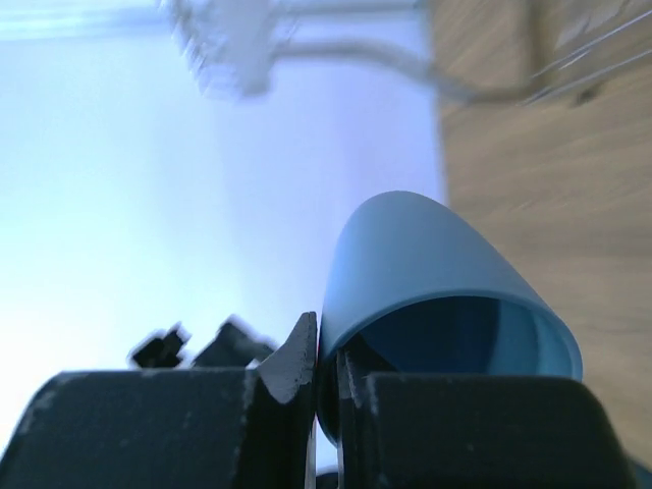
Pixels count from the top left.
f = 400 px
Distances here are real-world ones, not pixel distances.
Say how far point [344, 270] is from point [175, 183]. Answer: 72.1 cm
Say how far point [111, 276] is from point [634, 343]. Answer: 81.9 cm
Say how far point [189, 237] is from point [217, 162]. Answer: 15.7 cm
